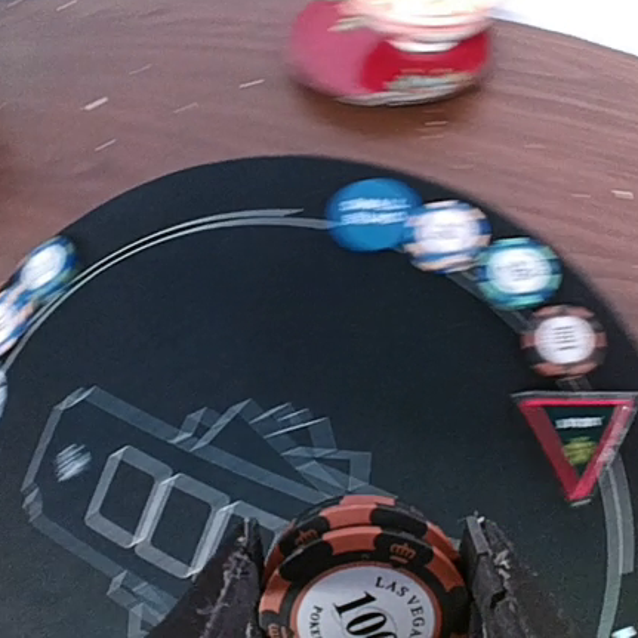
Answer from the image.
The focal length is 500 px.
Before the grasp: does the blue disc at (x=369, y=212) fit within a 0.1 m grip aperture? yes
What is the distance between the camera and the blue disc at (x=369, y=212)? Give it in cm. It's 29.6 cm away.
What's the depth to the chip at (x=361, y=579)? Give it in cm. Maybe 7.4 cm.
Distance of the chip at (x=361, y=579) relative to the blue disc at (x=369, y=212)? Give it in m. Roughly 0.239 m in a straight line.
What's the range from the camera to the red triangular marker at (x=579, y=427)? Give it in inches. It's 9.4 in away.
